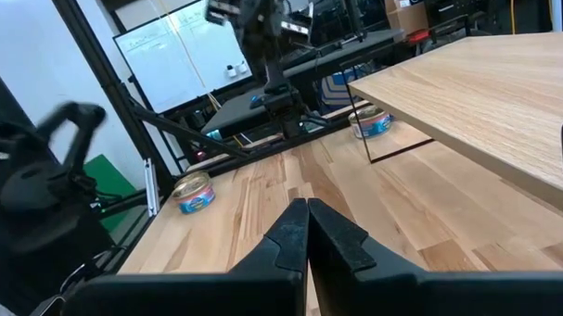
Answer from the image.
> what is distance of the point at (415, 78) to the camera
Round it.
36 cm.
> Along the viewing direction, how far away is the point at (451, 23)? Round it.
210 cm.
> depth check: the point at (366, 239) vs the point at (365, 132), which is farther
The point at (365, 132).
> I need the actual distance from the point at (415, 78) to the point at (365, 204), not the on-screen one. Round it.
18 cm.
